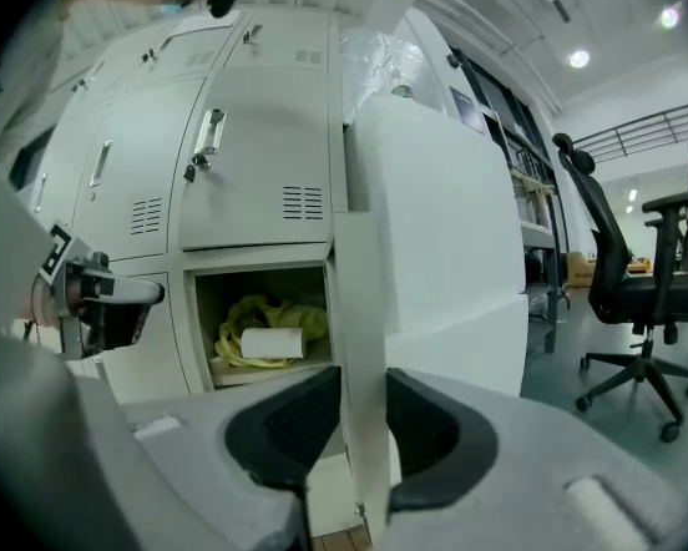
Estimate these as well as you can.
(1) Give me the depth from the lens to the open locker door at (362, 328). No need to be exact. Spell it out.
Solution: ten centimetres
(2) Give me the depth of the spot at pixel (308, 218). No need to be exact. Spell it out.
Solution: thirty-two centimetres
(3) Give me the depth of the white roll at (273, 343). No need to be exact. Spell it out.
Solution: thirty-seven centimetres
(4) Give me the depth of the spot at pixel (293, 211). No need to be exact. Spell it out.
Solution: thirty-one centimetres
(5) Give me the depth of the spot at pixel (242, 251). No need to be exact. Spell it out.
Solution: twenty-nine centimetres
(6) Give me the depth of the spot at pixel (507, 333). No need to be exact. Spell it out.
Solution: thirty-seven centimetres
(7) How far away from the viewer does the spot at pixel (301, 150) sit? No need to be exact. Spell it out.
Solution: thirty-two centimetres
